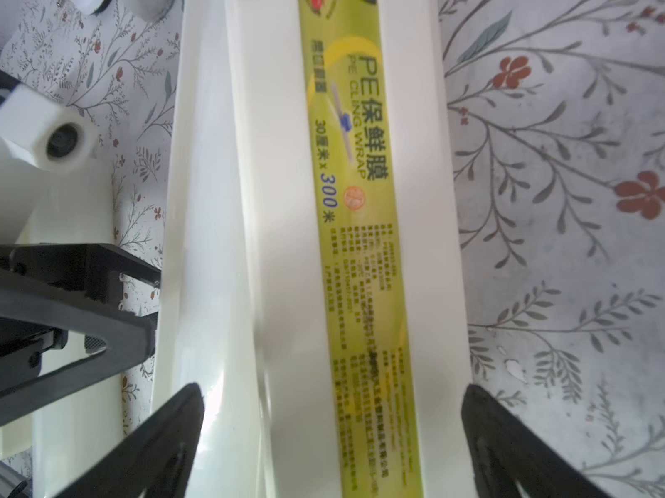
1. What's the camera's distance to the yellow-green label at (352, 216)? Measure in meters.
Depth: 0.104 meters.
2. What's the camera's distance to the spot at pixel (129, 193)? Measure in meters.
Depth: 0.301 meters.
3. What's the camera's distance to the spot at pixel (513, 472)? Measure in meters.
Depth: 0.072 meters.
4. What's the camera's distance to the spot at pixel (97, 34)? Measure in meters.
Depth: 0.347 meters.
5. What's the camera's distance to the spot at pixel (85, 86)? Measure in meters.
Depth: 0.360 meters.
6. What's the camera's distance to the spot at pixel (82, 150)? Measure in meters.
Depth: 0.147 meters.
